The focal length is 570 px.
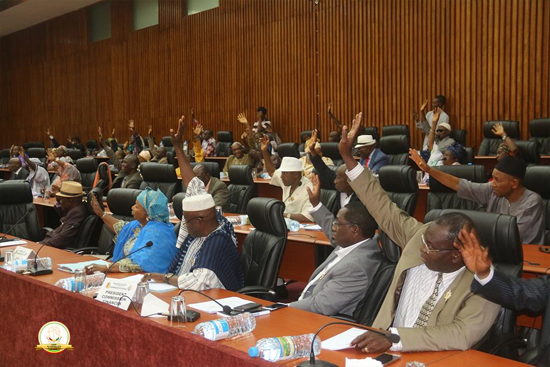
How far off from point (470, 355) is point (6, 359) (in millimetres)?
2536

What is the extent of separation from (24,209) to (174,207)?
6.26 feet

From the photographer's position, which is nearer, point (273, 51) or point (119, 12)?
point (273, 51)

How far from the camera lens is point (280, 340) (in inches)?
85.7

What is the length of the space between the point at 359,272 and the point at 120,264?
5.65ft

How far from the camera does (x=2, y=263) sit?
4.13 m

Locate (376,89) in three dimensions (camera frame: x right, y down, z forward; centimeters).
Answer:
(202, -188, 1130)

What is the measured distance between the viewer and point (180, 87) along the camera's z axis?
15.6m

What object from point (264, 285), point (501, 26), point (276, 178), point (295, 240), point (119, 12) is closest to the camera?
point (264, 285)

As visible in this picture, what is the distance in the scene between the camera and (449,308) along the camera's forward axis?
2.53 metres

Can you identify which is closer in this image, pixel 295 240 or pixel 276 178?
pixel 295 240

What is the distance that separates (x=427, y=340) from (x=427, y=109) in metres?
8.79

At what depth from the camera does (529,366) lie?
6.90ft

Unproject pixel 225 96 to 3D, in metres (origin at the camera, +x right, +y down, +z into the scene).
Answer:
(-1.26, -2.22, 14.35)

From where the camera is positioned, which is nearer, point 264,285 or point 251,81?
point 264,285

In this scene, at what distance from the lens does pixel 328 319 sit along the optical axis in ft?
9.09

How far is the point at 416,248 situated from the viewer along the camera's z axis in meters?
2.90

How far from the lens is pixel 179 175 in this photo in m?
9.48

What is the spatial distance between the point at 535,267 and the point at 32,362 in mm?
2989

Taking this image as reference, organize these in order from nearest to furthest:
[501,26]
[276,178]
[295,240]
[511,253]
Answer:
[511,253] → [295,240] → [276,178] → [501,26]

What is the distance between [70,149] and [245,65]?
200 inches

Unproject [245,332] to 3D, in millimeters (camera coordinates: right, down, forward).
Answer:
(-132, 666, 2539)

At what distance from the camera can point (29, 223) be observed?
237 inches
